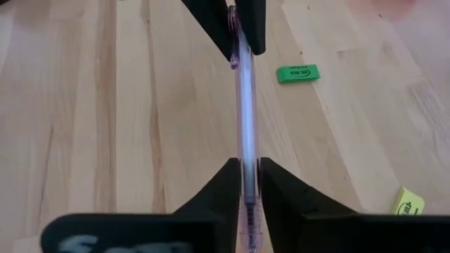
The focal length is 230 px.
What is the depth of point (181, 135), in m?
0.25
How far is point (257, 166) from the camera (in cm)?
10.5
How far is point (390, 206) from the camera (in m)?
0.22
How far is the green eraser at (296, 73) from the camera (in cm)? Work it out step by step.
True span ≈ 5.0 cm
Endpoints: (277, 75), (318, 72)
Span in the image = sqrt((318 - 277)^2 + (75 - 72)^2) = 41 px
Depth = focal length * true span / span in the image = 230 * 5.0 / 41 = 28.0 cm
